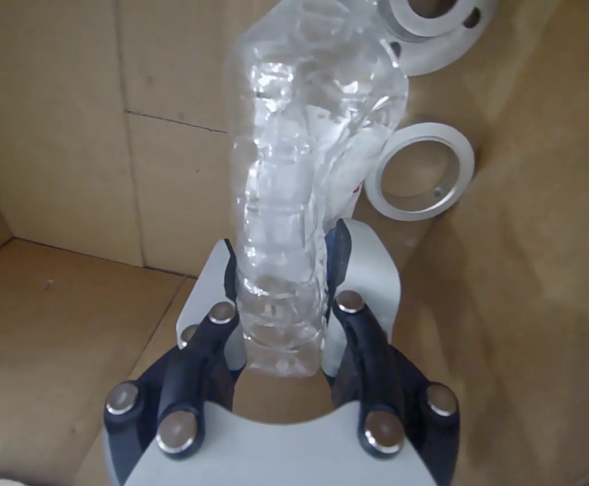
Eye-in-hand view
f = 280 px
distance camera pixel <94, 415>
149 millimeters
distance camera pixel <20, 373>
153 millimeters
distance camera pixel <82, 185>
172 millimeters
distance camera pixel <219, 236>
185 millimeters
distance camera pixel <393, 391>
64 millimeters
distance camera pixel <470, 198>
132 millimeters
